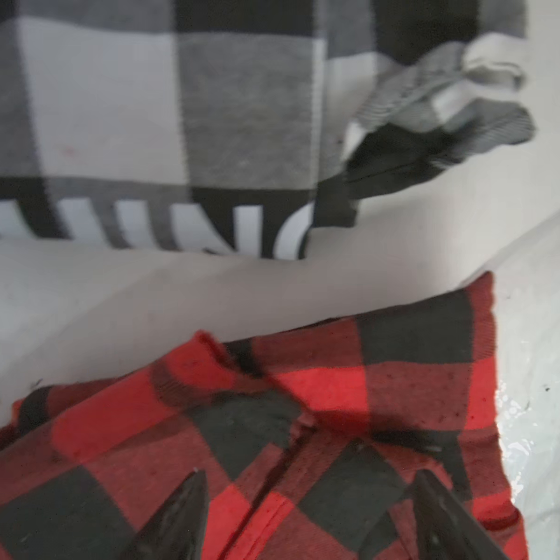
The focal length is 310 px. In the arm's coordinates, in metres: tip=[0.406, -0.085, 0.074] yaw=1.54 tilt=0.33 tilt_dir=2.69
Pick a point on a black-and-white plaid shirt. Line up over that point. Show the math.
Black-and-white plaid shirt: pixel (130, 97)
Spot straight below the gripper: (261, 377)
Gap right in the image ≈ -0.040 m
Gap up in the image ≈ 0.103 m
Image right, in the arm's axes = (cos(yaw), sin(yaw)) = (cos(1.54), sin(1.54)) = (0.031, 1.000)
Image up, in the arm's axes = (-sin(yaw), cos(yaw)) = (-1.000, 0.031)
Move = gap right × image right + gap up × image up = -0.040 × (0.031, 1.000) + 0.103 × (-1.000, 0.031) = (-0.104, -0.037) m
New position = tip + move = (0.406, -0.085) + (-0.104, -0.037) = (0.302, -0.122) m
Distance to move = √((-0.104)² + (-0.037)²) = 0.110 m
Already lined up (within 0.02 m)? 0.110 ≥ 0.02, so no
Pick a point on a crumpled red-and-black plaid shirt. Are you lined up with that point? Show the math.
Crumpled red-and-black plaid shirt: pixel (110, 461)
Spot straight below the gripper: (261, 377)
Gap right in the image ≈ -0.055 m
Gap up in the image ≈ -0.007 m
Image right, in the arm's axes = (cos(yaw), sin(yaw)) = (cos(1.54), sin(1.54)) = (0.031, 1.000)
Image up, in the arm's axes = (-sin(yaw), cos(yaw)) = (-1.000, 0.031)
Move = gap right × image right + gap up × image up = -0.055 × (0.031, 1.000) + (-0.007) × (-1.000, 0.031) = (0.005, -0.055) m
New position = tip + move = (0.406, -0.085) + (0.005, -0.055) = (0.411, -0.140) m
Distance to move = √(0.005² + (-0.055)²) = 0.055 m
Lined up (within 0.02 m)? 0.055 ≥ 0.02, so no
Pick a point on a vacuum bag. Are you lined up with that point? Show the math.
Vacuum bag: pixel (547, 349)
Spot straight below the gripper: (261, 377)
Gap right in the image ≈ 0.152 m
Gap up in the image ≈ 0.007 m
Image right, in the arm's axes = (cos(yaw), sin(yaw)) = (cos(1.54), sin(1.54)) = (0.031, 1.000)
Image up, in the arm's axes = (-sin(yaw), cos(yaw)) = (-1.000, 0.031)
Move = gap right × image right + gap up × image up = 0.152 × (0.031, 1.000) + 0.007 × (-1.000, 0.031) = (-0.002, 0.152) m
New position = tip + move = (0.406, -0.085) + (-0.002, 0.152) = (0.404, 0.067) m
Distance to move = √((-0.002)² + 0.152²) = 0.152 m
Lined up (within 0.02 m)? 0.152 ≥ 0.02, so no
